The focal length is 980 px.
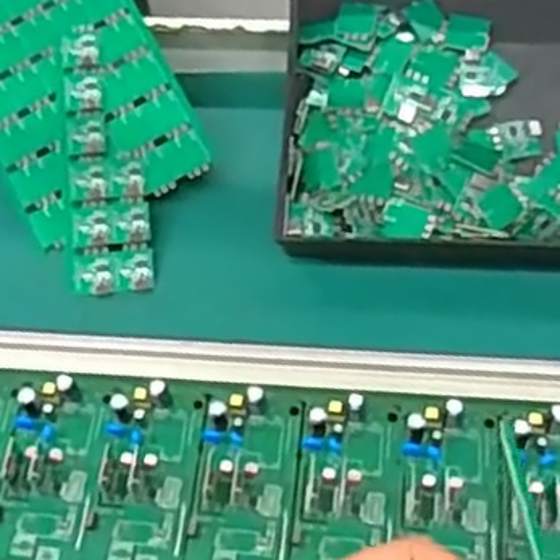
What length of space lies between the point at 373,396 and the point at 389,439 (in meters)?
0.025

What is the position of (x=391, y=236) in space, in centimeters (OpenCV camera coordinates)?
(5.9, -2.3, 52.0)

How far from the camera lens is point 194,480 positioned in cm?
48.3

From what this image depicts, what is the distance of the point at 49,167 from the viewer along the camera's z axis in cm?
56.9

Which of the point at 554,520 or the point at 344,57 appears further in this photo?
the point at 344,57

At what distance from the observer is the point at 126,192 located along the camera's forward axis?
556 millimetres

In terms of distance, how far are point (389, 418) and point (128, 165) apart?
0.208 m

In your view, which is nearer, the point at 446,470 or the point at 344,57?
the point at 446,470

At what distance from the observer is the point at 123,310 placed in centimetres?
53.4

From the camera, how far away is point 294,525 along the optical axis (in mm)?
467

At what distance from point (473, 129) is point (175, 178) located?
0.555 ft

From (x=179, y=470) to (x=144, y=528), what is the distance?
33 millimetres

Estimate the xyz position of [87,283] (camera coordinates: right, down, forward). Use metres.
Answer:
(-0.106, 0.002, 0.539)

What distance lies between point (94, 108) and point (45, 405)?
179 mm

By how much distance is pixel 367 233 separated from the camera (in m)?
0.518

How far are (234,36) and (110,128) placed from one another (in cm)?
9.6

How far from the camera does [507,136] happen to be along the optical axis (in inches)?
21.25

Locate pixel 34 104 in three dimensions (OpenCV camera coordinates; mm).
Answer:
(-146, -104, 585)

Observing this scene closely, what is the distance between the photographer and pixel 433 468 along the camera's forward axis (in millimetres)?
476

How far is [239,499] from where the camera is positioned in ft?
1.562
